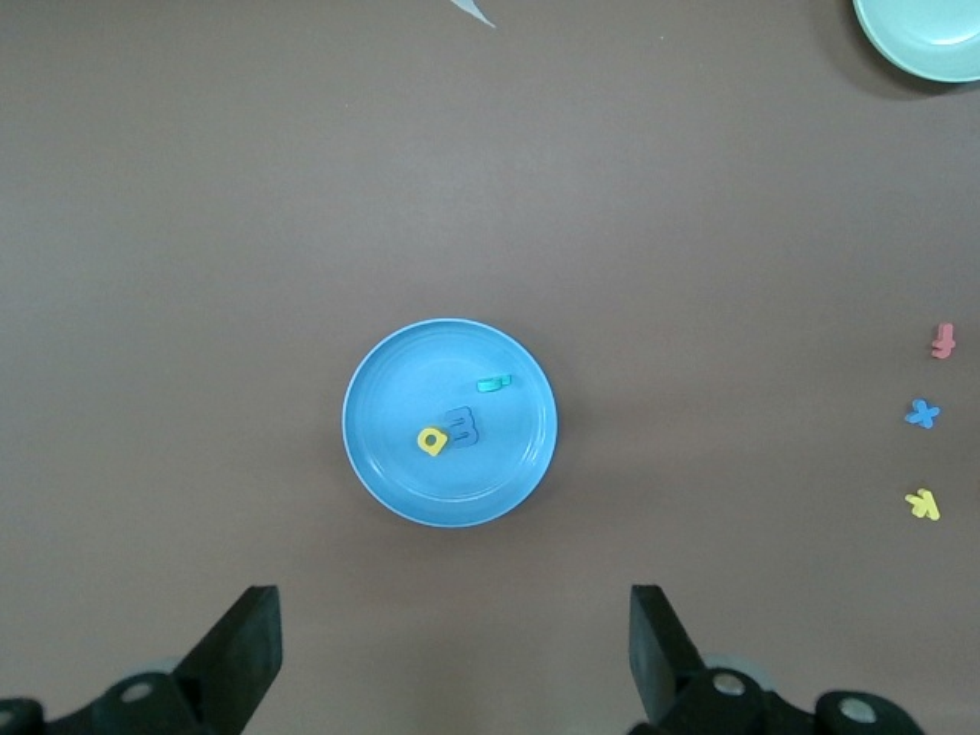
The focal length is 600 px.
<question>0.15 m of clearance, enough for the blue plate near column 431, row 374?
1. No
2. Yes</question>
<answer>1</answer>
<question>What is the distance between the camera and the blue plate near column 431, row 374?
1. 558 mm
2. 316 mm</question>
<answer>1</answer>
